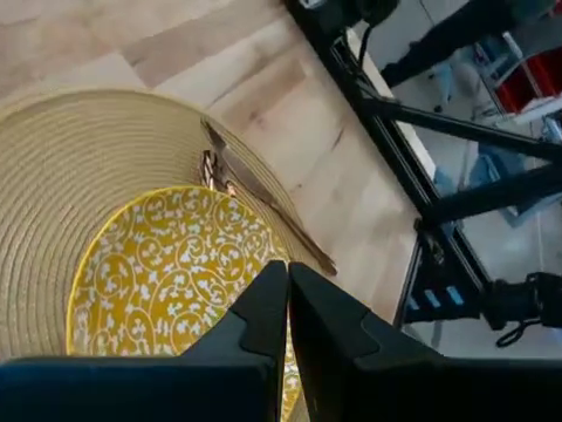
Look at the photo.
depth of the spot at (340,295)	8.3cm
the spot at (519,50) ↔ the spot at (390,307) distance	325.1cm
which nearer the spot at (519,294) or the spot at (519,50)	The spot at (519,294)
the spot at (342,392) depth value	6.3cm
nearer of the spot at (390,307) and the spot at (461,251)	The spot at (390,307)
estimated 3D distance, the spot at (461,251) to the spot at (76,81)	68.3cm
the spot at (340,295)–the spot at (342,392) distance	2.3cm
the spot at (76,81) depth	29.1cm
